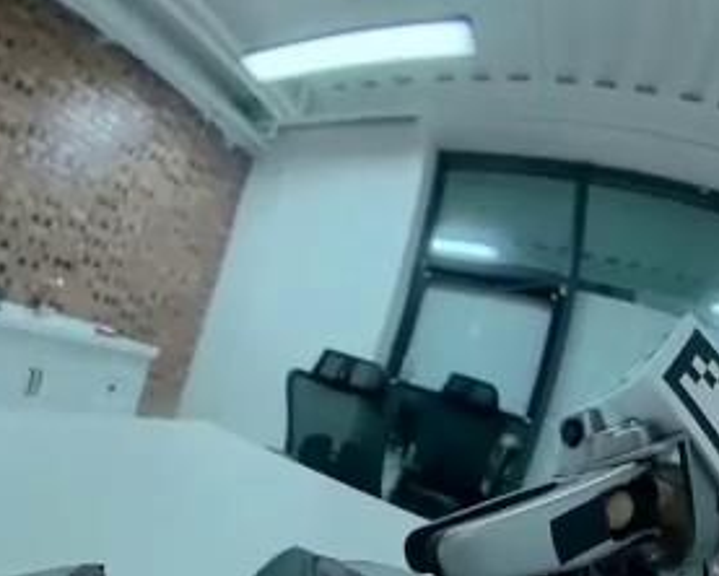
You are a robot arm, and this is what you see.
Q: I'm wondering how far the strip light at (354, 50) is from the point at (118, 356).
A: ~1.93m
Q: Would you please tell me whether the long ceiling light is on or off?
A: It is on
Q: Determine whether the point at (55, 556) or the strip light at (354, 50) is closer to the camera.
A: That would be the point at (55, 556).
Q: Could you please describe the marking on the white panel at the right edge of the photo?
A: It has a black and white pattern of squares inside a thick black border.
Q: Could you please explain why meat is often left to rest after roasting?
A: Resting helps the meat hold on to its juices when it is sliced.
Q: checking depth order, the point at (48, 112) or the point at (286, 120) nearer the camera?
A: Pretty sure it's the point at (48, 112).
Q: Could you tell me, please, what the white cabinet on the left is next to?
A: The brick wall
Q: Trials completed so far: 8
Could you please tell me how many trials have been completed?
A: 8 trials
